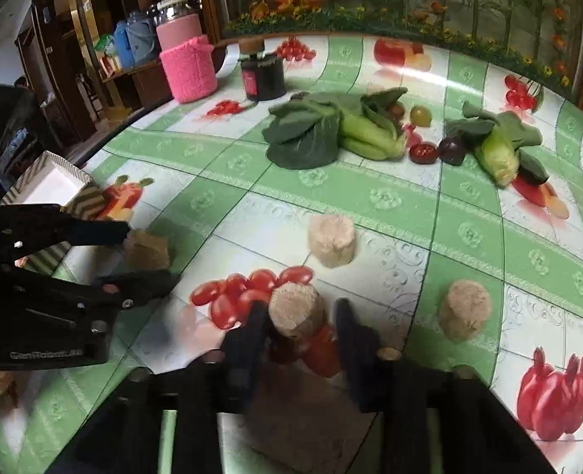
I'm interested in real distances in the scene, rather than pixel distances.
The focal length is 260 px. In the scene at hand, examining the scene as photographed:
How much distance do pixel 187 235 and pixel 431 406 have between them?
172 mm

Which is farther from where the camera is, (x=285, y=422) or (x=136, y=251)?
(x=136, y=251)

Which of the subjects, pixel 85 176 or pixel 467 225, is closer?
pixel 467 225

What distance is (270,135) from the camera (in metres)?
0.236

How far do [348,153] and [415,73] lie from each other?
231 millimetres

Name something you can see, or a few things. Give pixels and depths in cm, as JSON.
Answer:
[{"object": "beige cylinder chunk", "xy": [294, 309], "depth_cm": 11.2}]

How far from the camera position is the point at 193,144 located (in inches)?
9.98

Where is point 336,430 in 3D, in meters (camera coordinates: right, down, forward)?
(0.019, 0.087, 0.091)

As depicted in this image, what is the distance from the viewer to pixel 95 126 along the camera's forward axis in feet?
8.943

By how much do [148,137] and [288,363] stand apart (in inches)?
12.85

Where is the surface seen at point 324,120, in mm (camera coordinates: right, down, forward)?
(26, -93, 191)

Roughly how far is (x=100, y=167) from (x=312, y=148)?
11.12 inches

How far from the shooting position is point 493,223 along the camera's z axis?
5.95 inches

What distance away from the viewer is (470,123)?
7.12 inches

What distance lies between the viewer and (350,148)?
0.674 ft

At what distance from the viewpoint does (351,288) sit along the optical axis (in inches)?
5.31

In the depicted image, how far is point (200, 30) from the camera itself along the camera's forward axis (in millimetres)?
279

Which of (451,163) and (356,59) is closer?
(451,163)
